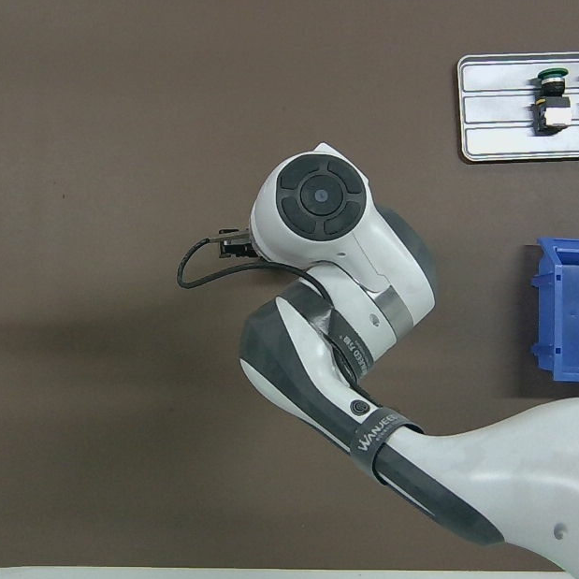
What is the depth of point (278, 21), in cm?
88.6
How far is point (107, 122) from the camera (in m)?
0.87
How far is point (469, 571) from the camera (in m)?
0.82
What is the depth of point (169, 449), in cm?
83.2
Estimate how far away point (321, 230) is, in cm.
47.8
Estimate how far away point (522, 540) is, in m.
0.40
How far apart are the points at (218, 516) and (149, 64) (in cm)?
60.9
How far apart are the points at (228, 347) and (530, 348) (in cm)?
39.4
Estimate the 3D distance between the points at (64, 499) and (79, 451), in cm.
6.1
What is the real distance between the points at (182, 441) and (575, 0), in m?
0.80
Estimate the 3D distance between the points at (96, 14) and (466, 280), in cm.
61.9
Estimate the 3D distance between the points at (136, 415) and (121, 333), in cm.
10.9
